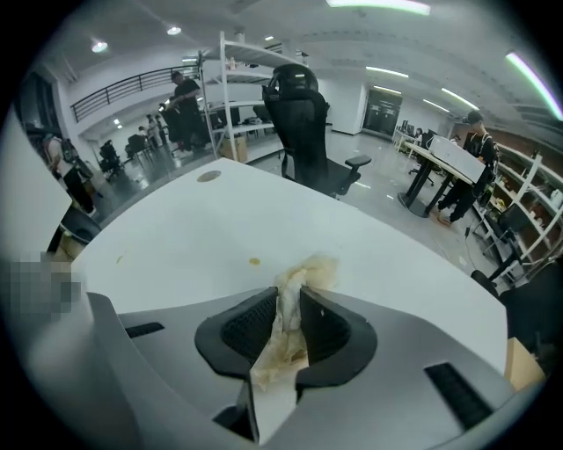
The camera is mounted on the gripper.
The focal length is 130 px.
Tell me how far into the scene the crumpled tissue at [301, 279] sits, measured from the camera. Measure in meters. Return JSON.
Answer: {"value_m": 0.109}
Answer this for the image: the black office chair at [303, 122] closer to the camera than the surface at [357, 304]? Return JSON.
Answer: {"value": false}
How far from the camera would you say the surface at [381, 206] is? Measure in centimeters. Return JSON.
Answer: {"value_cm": 150.6}
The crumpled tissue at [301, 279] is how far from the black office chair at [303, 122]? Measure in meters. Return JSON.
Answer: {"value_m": 0.685}
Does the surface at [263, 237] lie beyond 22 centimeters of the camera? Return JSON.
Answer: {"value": false}
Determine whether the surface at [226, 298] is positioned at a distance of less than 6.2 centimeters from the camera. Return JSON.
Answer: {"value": false}
